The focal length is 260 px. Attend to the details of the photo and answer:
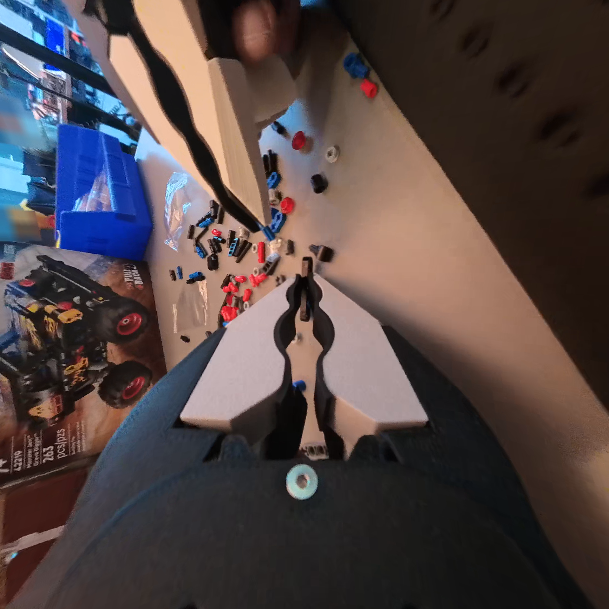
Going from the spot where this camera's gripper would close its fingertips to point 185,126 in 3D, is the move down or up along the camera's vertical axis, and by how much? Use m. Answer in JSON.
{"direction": "up", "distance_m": 0.068}

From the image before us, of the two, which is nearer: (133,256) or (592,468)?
(592,468)

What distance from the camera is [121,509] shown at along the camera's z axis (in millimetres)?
49

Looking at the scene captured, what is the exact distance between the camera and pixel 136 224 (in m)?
0.37

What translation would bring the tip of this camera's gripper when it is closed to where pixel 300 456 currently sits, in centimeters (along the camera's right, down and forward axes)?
(-0.3, 11.1, 0.9)

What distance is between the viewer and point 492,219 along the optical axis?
88 millimetres

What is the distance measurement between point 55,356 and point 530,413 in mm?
396

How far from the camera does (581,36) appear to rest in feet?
0.22

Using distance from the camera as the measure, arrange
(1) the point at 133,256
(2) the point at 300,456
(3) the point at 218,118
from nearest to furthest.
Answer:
(3) the point at 218,118 < (2) the point at 300,456 < (1) the point at 133,256

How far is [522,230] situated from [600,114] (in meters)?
0.03

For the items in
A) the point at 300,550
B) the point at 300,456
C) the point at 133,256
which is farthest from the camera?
the point at 133,256

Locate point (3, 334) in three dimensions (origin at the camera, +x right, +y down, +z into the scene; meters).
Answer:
(-0.304, 0.030, 0.258)

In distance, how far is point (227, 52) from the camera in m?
0.09

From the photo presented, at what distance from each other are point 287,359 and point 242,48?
4.83 inches

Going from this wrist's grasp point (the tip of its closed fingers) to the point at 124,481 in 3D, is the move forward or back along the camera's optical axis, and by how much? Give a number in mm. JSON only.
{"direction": "back", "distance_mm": 99}

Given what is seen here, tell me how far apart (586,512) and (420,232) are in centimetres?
10.8

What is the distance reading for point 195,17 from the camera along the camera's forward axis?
0.09 metres

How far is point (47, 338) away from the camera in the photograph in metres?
0.28

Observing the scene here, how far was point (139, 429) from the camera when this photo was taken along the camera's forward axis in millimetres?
62

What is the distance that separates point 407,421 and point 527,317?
0.204ft

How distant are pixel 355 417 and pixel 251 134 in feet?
0.38

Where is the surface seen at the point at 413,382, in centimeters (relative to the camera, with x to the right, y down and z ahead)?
(3.1, 2.2, 7.4)

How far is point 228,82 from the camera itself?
0.10m

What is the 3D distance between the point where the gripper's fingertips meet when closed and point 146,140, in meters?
0.45

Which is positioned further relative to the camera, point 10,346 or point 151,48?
point 10,346

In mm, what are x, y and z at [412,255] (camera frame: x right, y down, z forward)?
(49, -22, 116)

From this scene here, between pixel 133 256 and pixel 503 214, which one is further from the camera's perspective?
pixel 133 256
